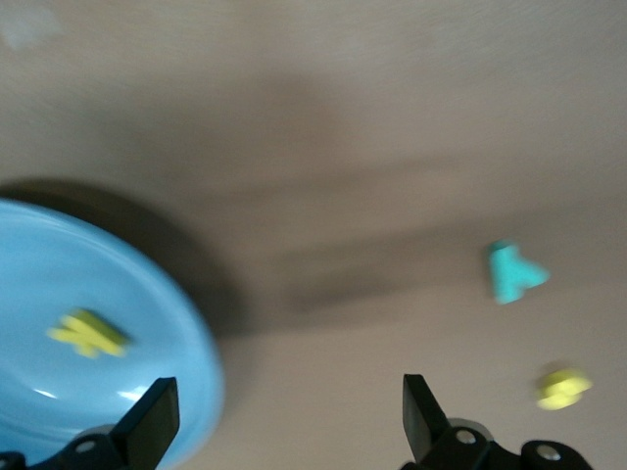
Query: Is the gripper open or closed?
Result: It is open.
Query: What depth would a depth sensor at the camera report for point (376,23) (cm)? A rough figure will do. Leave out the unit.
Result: 15
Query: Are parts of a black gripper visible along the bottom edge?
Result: Yes, they are.
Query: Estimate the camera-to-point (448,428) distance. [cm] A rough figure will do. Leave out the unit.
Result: 11
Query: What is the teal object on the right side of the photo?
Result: It is a small teal piece with an irregular, branching shape.
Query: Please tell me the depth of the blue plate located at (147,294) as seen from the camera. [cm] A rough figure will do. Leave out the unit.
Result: 20
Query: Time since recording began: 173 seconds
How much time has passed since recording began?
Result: 173 seconds
